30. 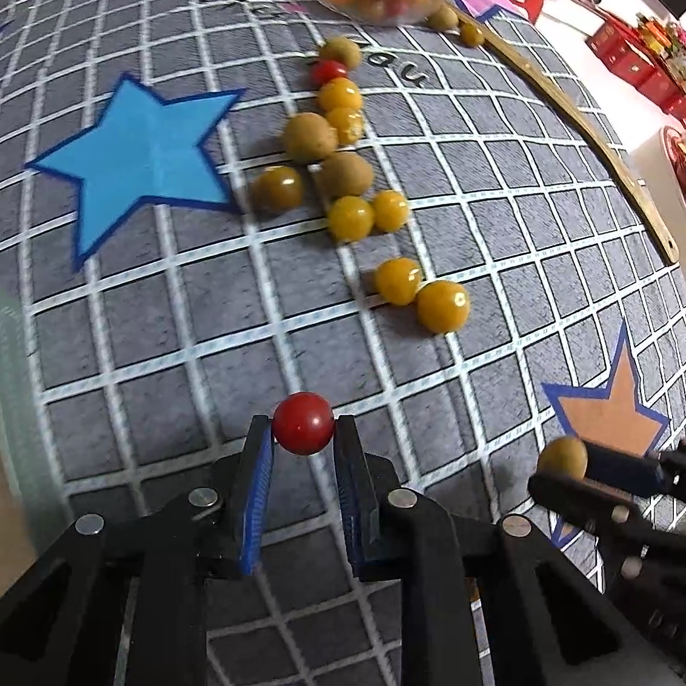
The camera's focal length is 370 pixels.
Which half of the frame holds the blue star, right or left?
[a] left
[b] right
[a] left
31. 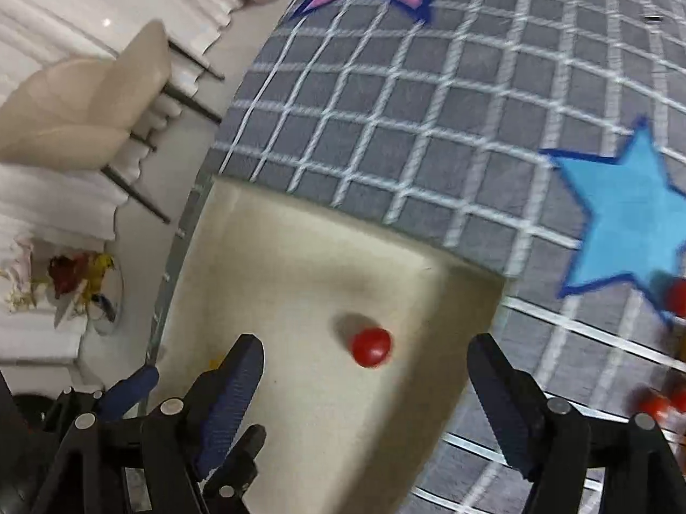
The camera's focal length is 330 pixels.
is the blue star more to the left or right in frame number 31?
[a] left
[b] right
[b] right
